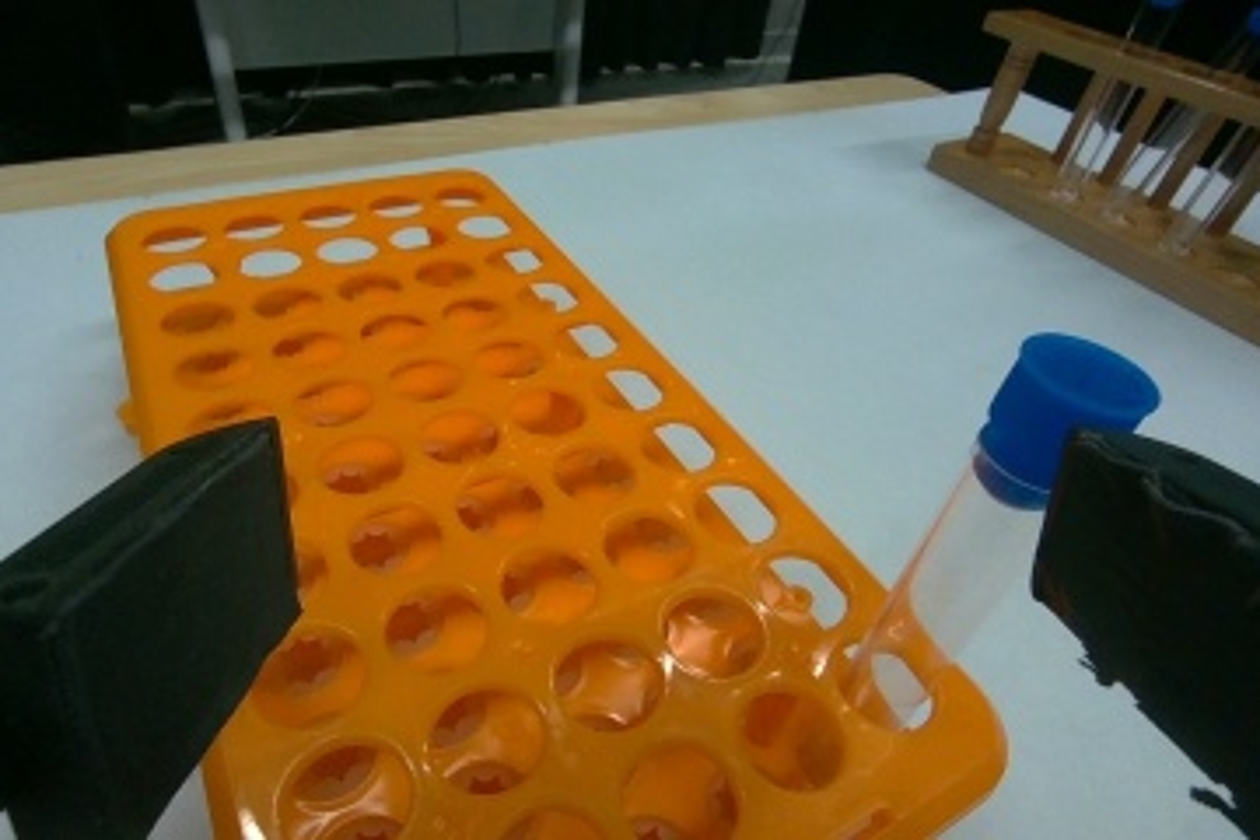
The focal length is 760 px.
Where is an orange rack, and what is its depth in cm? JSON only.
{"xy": [551, 673], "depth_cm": 13.1}
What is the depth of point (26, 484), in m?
0.212
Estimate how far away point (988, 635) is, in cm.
20.5
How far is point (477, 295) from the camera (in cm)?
21.7
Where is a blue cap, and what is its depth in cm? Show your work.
Pixel: (1072, 386)
Endpoints: (1031, 483), (1105, 348)
Size in pixels = √((1105 − 1031)² + (483 − 348)²) = 154 px
Actual size ≈ 2.0 cm
Depth = focal length × actual size / size in pixels = 760 × 2.0 / 154 = 9.9 cm
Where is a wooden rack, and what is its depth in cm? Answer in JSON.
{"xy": [1237, 281], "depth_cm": 34.8}
